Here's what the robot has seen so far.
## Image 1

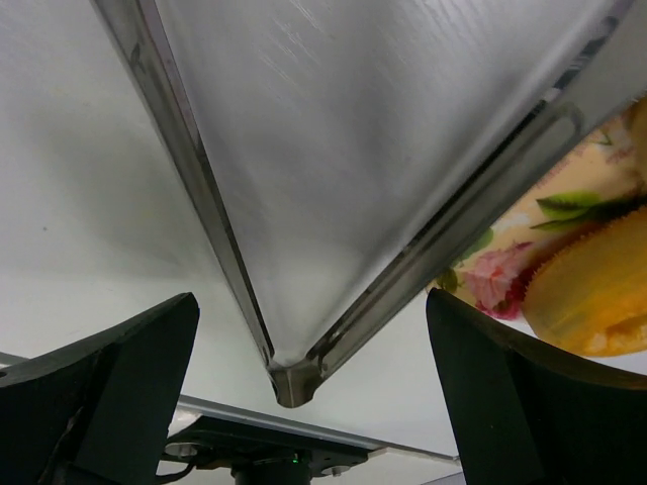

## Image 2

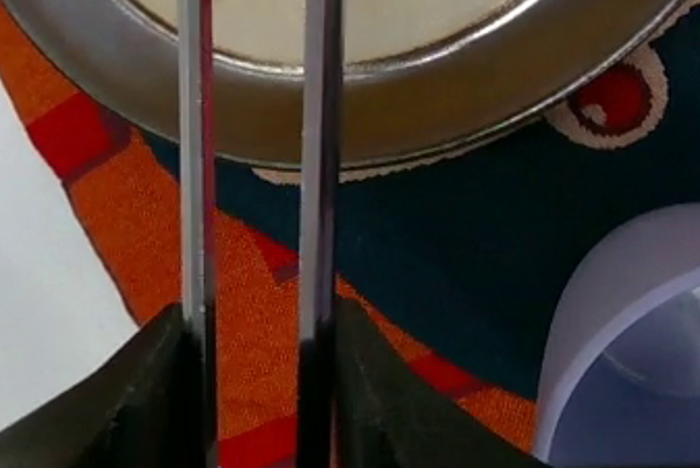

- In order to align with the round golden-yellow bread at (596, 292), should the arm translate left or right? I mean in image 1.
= right
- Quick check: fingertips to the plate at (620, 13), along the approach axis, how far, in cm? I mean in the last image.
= 7
